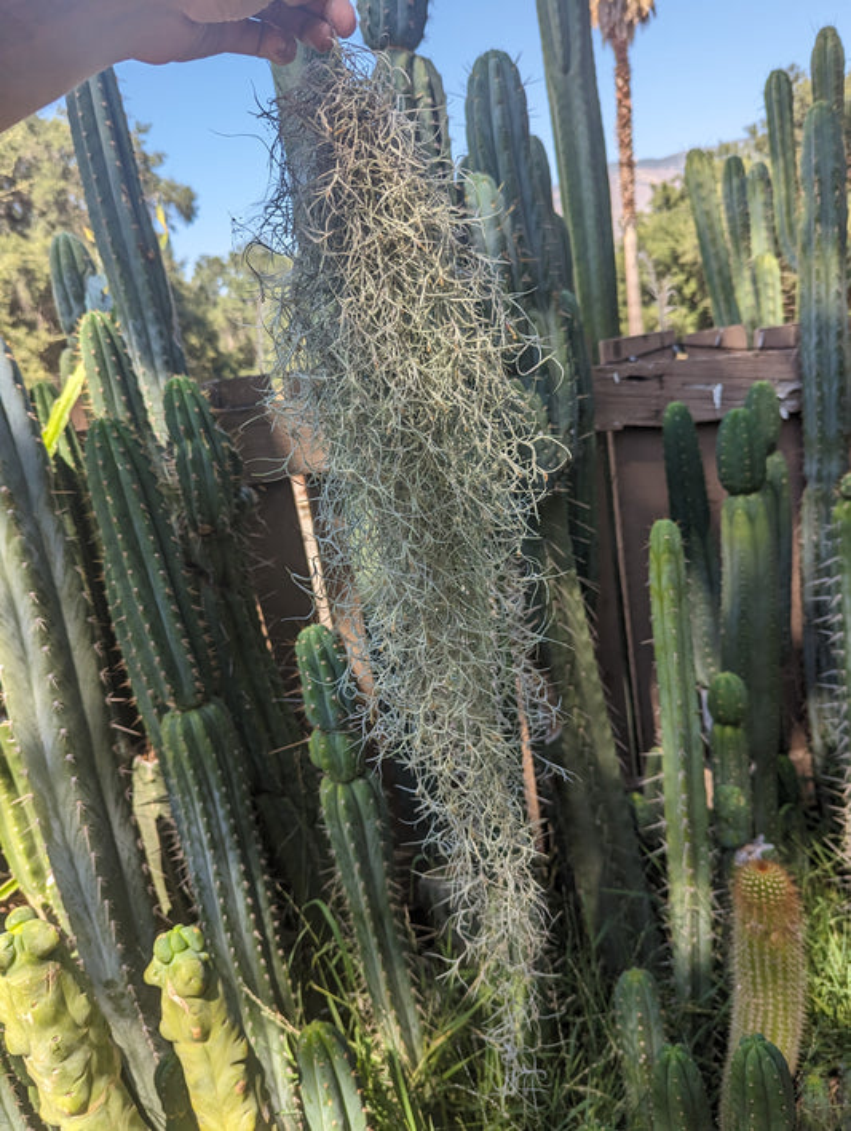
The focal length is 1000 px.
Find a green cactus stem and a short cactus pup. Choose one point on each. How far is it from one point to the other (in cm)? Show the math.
Green cactus stem: pixel (823, 404), depth ≈ 213.3 cm
Short cactus pup: pixel (767, 962), depth ≈ 143.1 cm
Offset across the image ≈ 98.2 cm
Depth offset = 213.3 − 143.1 = 70.2 cm
Straight-line distance = √(offset across the image² + depth offset²) = √(98.2² + 70.2²) = 120.7 cm
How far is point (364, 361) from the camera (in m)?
1.133
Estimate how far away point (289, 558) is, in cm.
208.4
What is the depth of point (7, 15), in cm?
100.3
